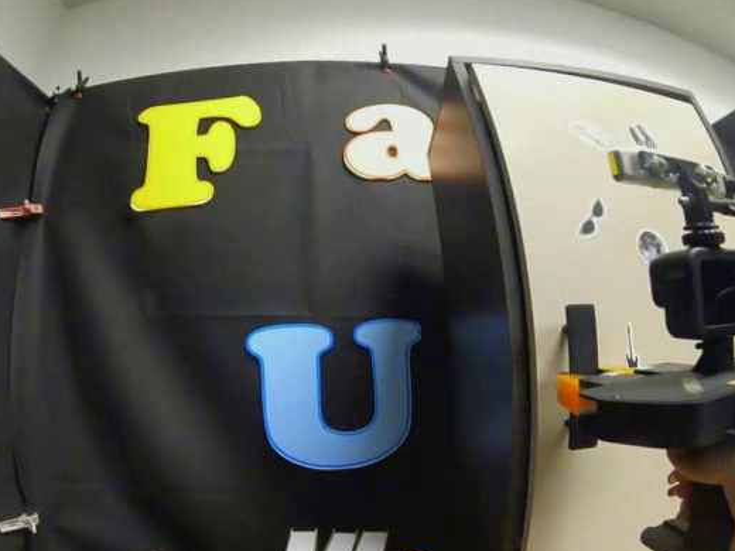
How far back from the lens is the door at pixel [597, 514]?
a. 8in
b. 30in
c. 15in
Answer: c
Nearer to camera: pixel [64, 322], or the handle at pixel [581, 334]?
a. pixel [64, 322]
b. the handle at pixel [581, 334]
Answer: b
Looking at this photo, would you say pixel [226, 106] is nearer to the camera than pixel [359, 449]?
a. Yes
b. No
Answer: b
depth of pixel [21, 297]
a. 12in
b. 27in
c. 58in
d. 126in
Answer: b
am i right that pixel [665, 334] is further from camera than pixel [345, 312]
a. Yes
b. No
Answer: b
Depth reading at pixel [563, 212]?
a. 18in
b. 11in
Answer: a
